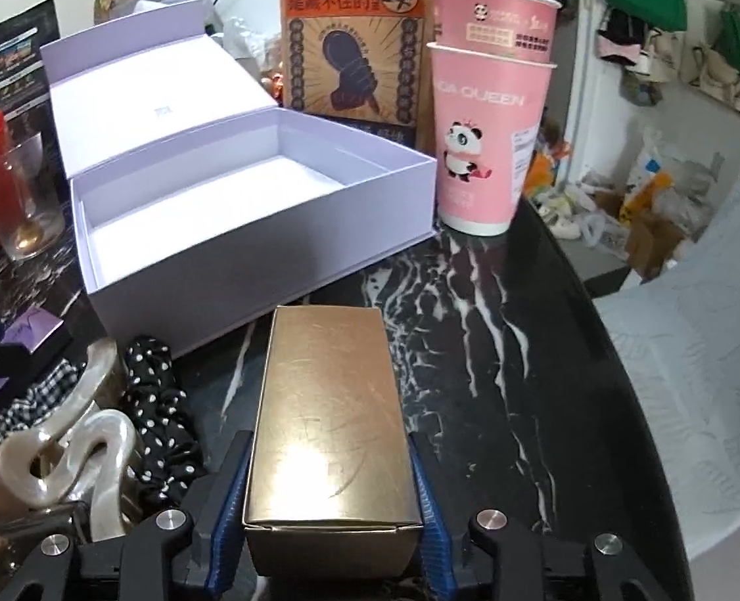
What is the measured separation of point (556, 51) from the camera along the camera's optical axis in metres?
1.687

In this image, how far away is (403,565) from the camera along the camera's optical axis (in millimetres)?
97

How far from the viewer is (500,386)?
0.185 m

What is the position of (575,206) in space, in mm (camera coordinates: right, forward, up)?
(1008, 1768, 472)

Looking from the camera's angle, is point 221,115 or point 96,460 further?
point 221,115

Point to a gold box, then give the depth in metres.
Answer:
(330, 431), 0.107 metres

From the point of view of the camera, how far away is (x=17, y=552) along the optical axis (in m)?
0.076

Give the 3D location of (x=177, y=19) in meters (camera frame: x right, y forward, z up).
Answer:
(-0.236, 0.392, 0.377)

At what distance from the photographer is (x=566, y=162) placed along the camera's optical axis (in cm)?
175.9

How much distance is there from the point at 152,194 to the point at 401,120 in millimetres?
238

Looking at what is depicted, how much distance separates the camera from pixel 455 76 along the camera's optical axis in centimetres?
21.5

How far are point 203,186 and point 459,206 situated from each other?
0.777ft

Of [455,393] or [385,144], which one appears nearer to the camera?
[455,393]

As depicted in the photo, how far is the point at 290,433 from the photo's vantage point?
0.106m

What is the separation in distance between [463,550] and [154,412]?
0.425ft

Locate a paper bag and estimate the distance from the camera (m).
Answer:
(353,31), 0.299 m

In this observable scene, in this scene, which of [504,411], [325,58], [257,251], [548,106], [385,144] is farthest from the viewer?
[548,106]

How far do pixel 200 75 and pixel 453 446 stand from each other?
1.440 ft

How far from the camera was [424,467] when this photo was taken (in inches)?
3.85
